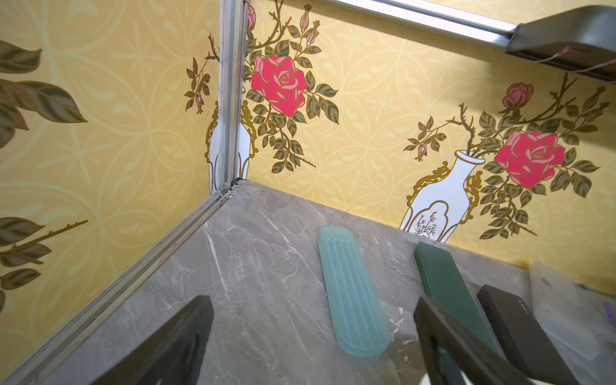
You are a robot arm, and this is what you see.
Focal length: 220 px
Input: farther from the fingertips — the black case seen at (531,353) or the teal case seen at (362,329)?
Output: the black case
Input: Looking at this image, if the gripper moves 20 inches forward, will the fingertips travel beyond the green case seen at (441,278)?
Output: yes
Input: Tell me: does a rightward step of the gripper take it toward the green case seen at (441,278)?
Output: yes
